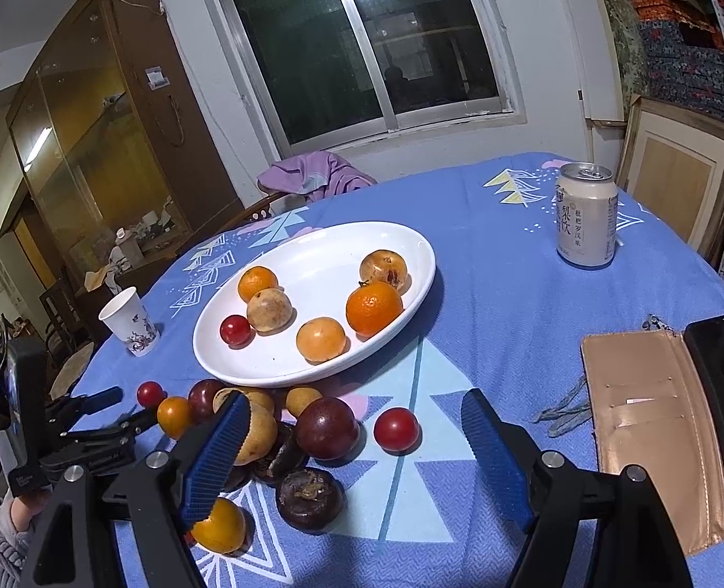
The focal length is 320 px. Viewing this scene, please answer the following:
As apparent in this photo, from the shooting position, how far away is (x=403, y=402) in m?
0.213

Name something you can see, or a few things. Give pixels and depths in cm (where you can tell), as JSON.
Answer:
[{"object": "tan wallet", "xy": [654, 423]}, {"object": "dark plum", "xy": [326, 428], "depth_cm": 17.6}, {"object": "drink can", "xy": [586, 220], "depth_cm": 23.0}]

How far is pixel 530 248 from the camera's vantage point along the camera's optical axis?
310 mm

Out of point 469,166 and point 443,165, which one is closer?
point 469,166

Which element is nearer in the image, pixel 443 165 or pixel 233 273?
pixel 233 273

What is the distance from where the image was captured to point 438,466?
166 millimetres

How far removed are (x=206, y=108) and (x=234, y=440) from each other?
5.308ft

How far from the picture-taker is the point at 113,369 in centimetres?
37.1

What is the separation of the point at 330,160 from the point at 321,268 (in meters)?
0.821

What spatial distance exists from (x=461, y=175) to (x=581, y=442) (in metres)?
0.485

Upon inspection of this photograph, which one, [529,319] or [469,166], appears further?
[469,166]

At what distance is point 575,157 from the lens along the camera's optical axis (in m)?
1.112

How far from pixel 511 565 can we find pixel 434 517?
0.172ft

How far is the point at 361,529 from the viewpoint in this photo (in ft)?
0.478

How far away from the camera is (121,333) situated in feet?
1.162

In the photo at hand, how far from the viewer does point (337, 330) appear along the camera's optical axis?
24.8 centimetres

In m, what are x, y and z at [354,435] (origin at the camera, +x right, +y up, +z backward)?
(-0.004, -0.086, -0.183)

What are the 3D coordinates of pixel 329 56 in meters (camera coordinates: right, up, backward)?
(-0.143, 1.080, -1.174)
